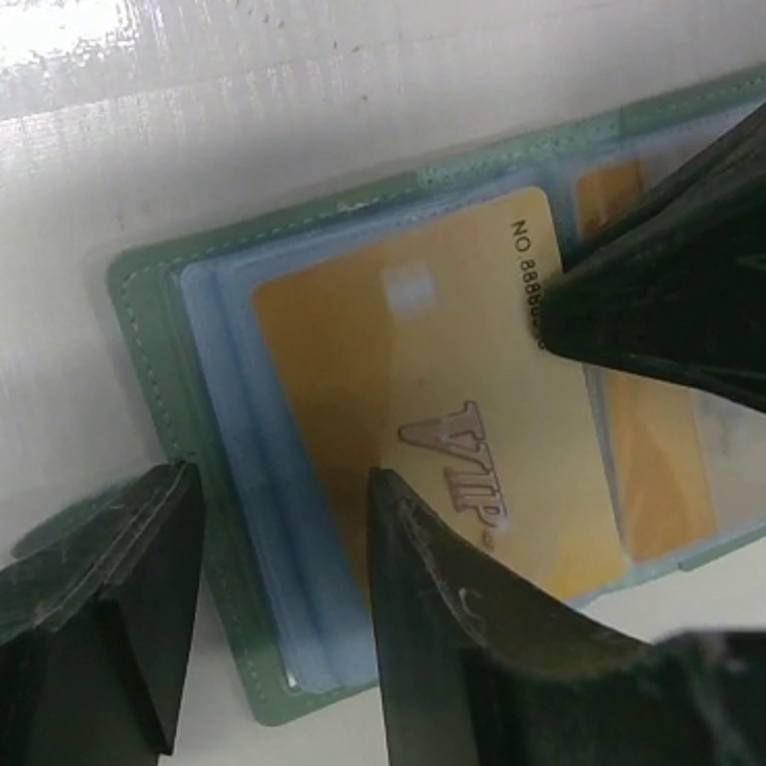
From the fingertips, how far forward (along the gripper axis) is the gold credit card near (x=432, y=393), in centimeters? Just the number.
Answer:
1.6
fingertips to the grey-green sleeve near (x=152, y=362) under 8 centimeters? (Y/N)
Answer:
Y
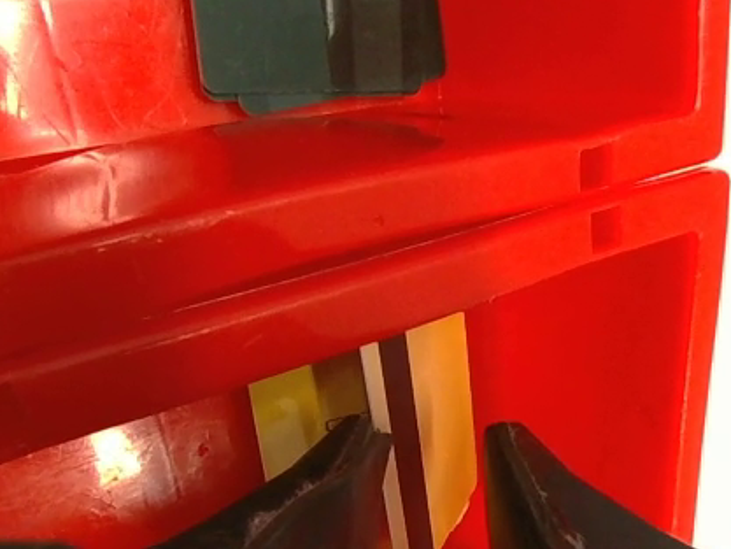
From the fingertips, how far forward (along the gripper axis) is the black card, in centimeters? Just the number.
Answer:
6.6
